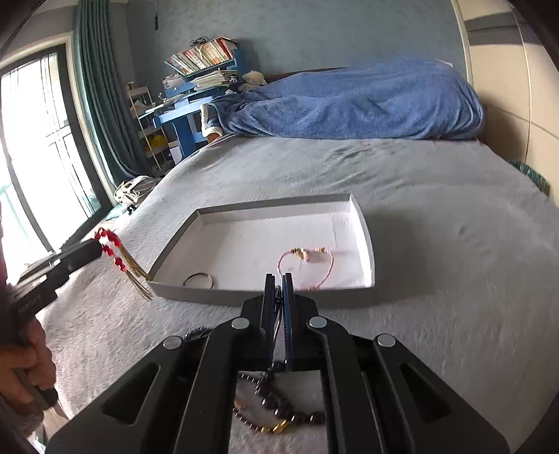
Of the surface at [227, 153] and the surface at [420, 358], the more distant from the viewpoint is the surface at [227, 153].
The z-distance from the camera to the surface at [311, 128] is 34.6 in.
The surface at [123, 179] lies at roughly 62.4 in from the camera.
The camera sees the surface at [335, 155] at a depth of 23.9 in.
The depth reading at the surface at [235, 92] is 50.5 in.
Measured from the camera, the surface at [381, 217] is 13.4 in away.
